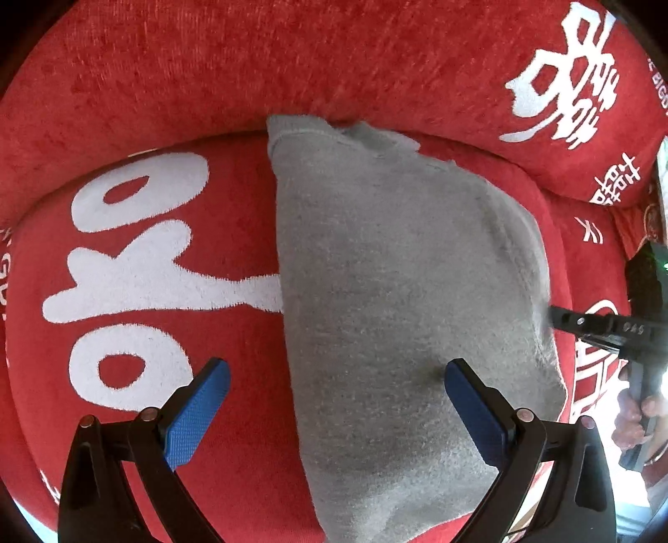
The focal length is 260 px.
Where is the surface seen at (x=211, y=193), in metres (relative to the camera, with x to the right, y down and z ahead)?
(-0.088, -0.065, 0.162)

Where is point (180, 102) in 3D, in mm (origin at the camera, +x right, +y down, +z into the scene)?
(-88, -104, 101)

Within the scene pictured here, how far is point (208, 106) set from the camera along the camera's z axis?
114 millimetres

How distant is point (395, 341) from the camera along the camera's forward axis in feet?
0.382

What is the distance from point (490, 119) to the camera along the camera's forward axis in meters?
0.149

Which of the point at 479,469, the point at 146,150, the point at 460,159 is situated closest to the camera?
the point at 479,469

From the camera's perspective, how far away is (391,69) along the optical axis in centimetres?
10.7

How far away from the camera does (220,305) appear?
149 mm

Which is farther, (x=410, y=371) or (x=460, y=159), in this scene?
(x=460, y=159)

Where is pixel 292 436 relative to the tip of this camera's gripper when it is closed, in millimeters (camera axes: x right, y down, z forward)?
(-26, 63, 14)

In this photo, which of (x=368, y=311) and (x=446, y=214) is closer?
(x=368, y=311)

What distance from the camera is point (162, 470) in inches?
1.68

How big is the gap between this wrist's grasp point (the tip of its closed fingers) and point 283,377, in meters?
0.042

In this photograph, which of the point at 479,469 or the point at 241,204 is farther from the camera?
the point at 241,204

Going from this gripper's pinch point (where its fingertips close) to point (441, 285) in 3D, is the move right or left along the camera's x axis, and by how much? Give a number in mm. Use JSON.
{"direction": "right", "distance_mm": 58}

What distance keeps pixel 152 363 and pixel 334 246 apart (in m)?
0.137

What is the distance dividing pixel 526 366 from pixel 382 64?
21.3cm

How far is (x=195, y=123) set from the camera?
0.128 metres

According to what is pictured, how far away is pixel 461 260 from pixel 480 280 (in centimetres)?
1.9

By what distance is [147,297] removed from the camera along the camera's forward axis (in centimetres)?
13.9

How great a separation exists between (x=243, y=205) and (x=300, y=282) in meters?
0.083

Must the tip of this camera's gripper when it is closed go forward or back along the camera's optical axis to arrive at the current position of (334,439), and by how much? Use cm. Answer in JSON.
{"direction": "back", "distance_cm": 2.7}

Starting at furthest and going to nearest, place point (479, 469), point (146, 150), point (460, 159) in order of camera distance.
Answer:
point (460, 159), point (146, 150), point (479, 469)

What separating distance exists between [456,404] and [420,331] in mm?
40

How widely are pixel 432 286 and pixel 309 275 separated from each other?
0.064m

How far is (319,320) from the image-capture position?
116 millimetres

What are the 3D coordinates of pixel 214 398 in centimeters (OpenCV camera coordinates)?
(-5.1, 4.9, 9.5)
